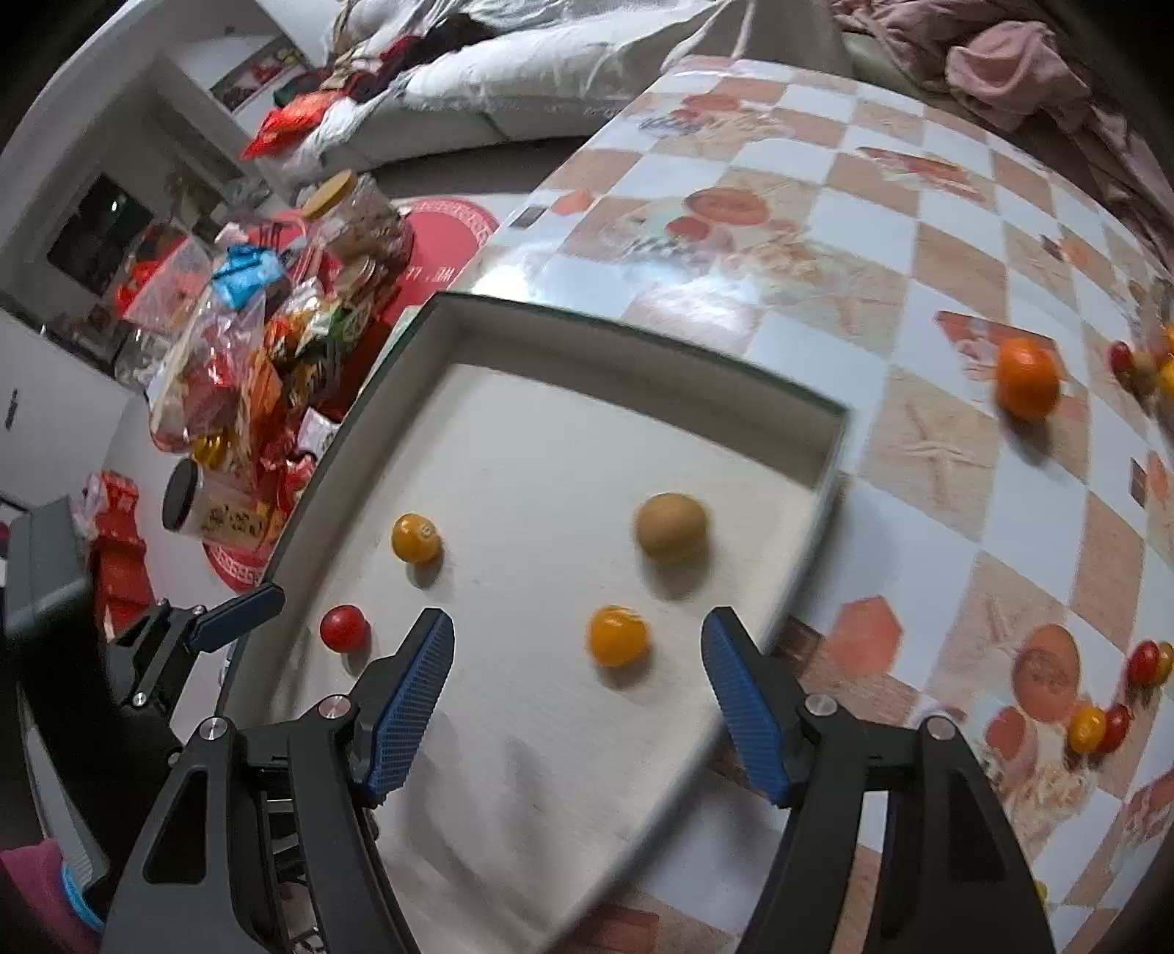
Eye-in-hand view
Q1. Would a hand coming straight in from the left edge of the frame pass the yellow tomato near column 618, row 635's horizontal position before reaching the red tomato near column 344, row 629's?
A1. no

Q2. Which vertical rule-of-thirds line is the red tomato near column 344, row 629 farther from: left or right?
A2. right

